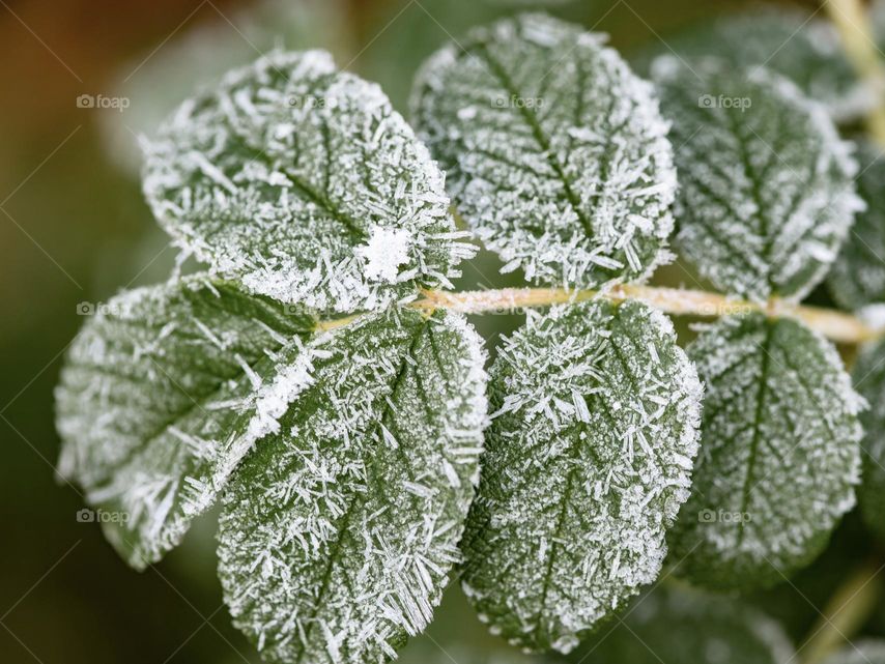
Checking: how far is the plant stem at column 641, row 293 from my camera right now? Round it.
About 6 cm.
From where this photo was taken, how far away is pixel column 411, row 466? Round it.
The depth is 6 cm.
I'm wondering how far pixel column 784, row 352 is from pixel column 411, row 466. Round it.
Around 2 cm.
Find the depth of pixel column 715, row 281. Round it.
Close to 7 cm.
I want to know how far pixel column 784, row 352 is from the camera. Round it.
6 cm or so.
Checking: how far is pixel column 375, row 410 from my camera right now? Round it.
I'd estimate 6 cm.
